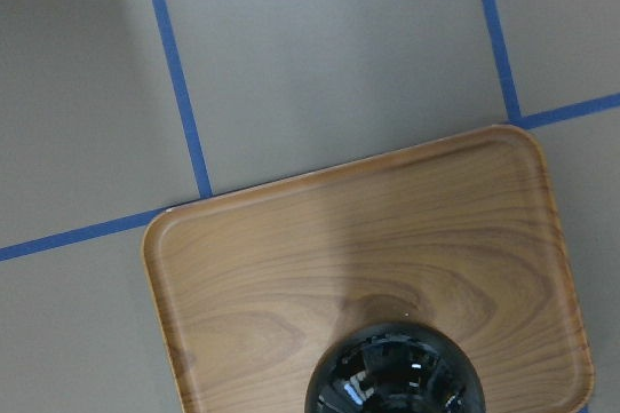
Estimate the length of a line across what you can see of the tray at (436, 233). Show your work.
Physical size ≈ 31.5 cm
Opposite edges: (170, 361), (567, 262)
Apparent size = √((567 − 170)² + (361 − 262)²) = 409 px
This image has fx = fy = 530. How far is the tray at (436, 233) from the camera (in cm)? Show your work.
Distance from the camera = focal length × physical size / apparent size = 530 × 31.5 / 409 = 40.8 cm
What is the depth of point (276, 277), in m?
0.409
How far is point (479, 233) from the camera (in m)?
0.401
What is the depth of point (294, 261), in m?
0.408
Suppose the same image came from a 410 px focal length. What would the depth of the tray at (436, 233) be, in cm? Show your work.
Distance from the camera = focal length × physical size / apparent size = 410 × 31.5 / 409 = 31.6 cm
